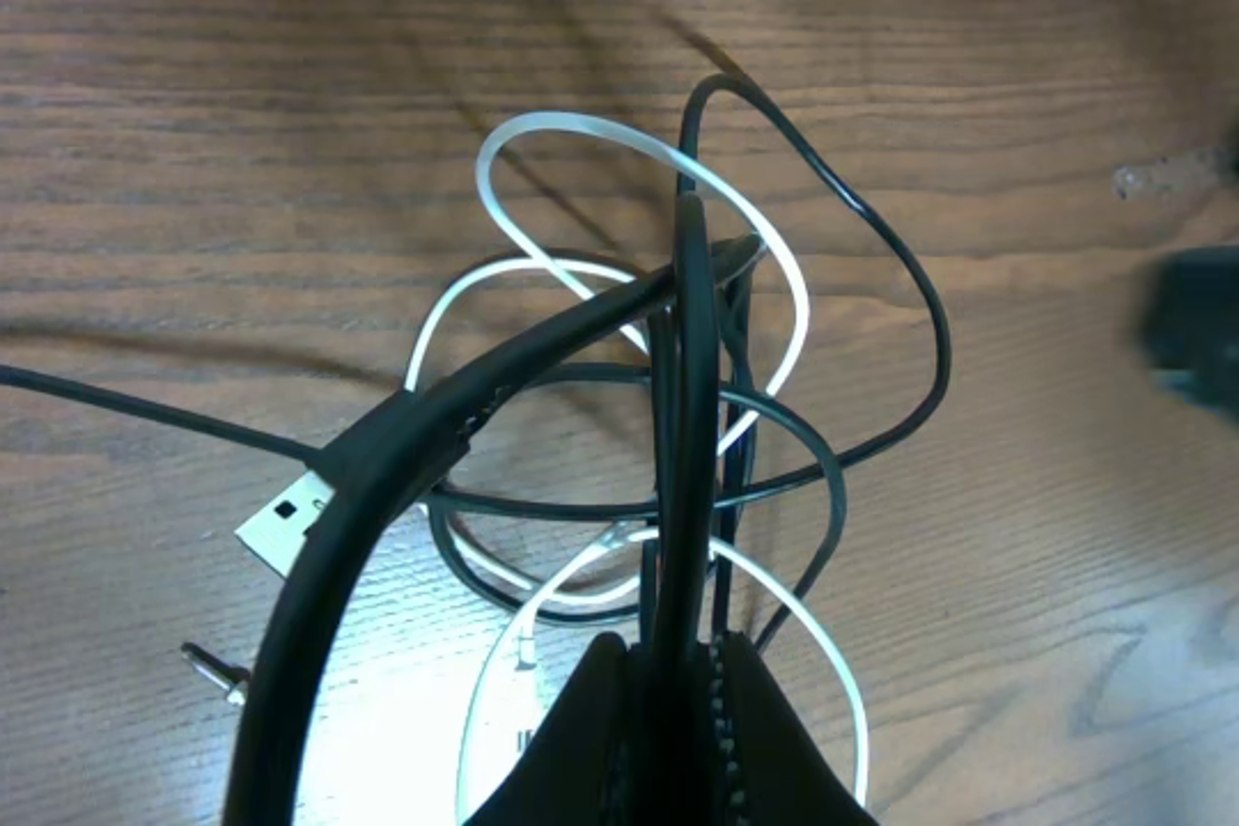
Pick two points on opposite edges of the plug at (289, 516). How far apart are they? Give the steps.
True span ≈ 2.9 cm
Edges: (257, 556), (322, 478)
Span in the image = sqrt((322 - 257)^2 + (556 - 478)^2) = 102 px
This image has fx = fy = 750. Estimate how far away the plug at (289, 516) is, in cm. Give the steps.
Distance = focal length * true span / span in the image = 750 * 2.9 / 102 = 21.3 cm
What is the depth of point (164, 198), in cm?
20.0
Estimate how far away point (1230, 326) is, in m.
0.10
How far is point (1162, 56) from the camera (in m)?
0.33
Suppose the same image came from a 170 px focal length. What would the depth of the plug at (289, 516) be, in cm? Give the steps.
Distance = focal length * true span / span in the image = 170 * 2.9 / 102 = 4.8 cm
